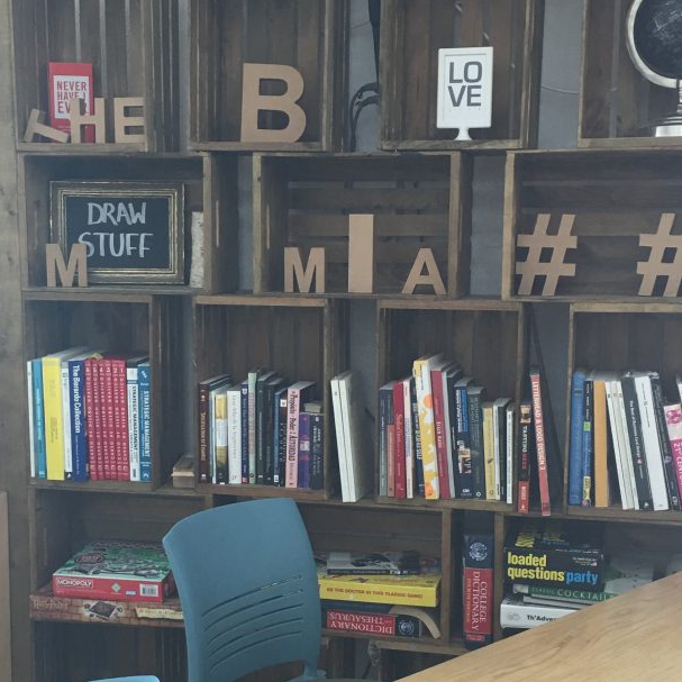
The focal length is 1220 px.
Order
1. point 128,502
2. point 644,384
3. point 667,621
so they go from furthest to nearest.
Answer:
point 128,502
point 644,384
point 667,621

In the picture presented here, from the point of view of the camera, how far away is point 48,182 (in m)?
3.10

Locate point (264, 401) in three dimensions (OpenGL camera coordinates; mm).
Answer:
(-184, -146, -2915)

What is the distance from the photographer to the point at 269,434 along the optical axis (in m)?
2.92

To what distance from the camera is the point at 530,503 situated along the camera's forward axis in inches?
109

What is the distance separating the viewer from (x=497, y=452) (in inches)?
110

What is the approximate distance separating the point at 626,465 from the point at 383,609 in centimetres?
66

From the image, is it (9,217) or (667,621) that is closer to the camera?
(667,621)

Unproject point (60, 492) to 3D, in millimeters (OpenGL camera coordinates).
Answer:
(-737, -397, -3149)

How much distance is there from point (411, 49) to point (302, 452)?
1011mm

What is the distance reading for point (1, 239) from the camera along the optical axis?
2949 mm

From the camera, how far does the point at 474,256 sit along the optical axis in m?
3.06

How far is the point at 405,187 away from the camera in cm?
305

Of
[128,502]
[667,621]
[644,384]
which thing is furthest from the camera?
[128,502]

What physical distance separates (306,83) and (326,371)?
2.40 ft

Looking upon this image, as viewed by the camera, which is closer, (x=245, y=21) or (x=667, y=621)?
(x=667, y=621)

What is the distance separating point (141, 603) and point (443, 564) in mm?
742

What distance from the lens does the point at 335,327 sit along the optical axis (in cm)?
293

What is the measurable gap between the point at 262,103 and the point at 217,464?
864 mm

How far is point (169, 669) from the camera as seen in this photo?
3.23 metres

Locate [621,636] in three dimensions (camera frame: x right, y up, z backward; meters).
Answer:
(0.45, -0.47, -1.93)

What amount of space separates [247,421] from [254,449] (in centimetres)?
7
